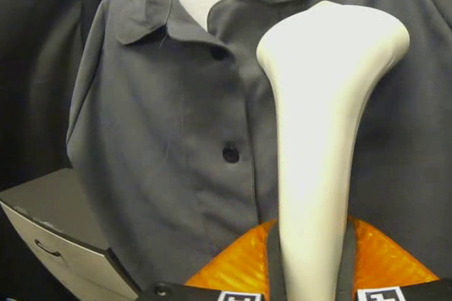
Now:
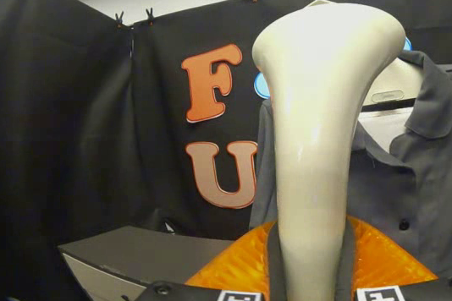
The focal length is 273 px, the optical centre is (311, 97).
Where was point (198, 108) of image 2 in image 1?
hidden
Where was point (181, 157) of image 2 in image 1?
hidden
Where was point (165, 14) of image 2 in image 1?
out of view
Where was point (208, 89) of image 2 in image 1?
hidden
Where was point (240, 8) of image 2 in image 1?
out of view
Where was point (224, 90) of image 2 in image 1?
hidden
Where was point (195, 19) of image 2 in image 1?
out of view
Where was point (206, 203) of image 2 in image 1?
hidden
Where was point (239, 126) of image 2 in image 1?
hidden
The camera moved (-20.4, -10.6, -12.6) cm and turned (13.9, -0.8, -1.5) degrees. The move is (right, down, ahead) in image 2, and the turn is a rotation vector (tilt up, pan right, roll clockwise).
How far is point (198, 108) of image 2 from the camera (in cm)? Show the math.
In image 1: hidden, so can't triangulate
Depth ≈ 102.1 cm
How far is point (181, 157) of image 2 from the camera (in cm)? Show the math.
In image 1: hidden, so can't triangulate
Depth ≈ 100.9 cm
